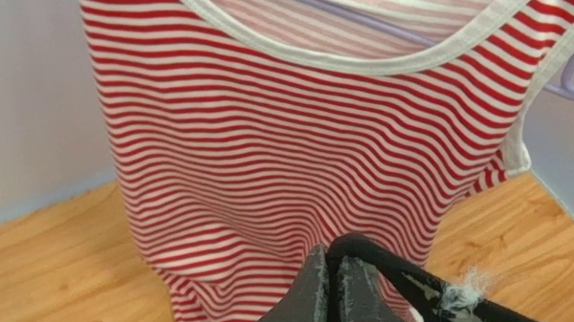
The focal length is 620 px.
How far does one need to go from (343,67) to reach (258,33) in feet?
0.175

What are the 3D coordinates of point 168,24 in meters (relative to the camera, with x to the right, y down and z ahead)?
(-0.070, -0.081, 0.381)

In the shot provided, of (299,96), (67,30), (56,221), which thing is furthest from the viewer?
(56,221)

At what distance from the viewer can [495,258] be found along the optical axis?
2.273ft

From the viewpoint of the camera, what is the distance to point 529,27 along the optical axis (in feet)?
0.990

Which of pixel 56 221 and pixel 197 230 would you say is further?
pixel 56 221

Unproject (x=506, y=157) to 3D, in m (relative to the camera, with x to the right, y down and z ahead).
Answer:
(0.143, -0.002, 0.395)

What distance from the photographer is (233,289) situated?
1.905 ft

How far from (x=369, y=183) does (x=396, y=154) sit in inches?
1.60

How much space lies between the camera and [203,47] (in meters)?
0.392

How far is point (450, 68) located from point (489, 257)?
413mm

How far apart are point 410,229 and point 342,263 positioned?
314mm

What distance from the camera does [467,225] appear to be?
71.7 cm

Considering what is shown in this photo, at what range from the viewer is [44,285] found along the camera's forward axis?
2.047ft

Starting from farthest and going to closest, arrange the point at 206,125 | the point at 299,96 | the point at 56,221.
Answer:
1. the point at 56,221
2. the point at 206,125
3. the point at 299,96

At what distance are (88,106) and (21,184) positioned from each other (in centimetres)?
11.1

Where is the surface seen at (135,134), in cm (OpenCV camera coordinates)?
(-10.8, -1.9, 45.8)

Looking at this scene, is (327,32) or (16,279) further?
(16,279)

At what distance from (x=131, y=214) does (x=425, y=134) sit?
0.263m

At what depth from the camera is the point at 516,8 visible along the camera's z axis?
0.982ft

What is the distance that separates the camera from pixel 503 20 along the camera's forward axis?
305mm

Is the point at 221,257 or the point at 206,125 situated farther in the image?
the point at 221,257

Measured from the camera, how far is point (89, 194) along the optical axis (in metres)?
0.692
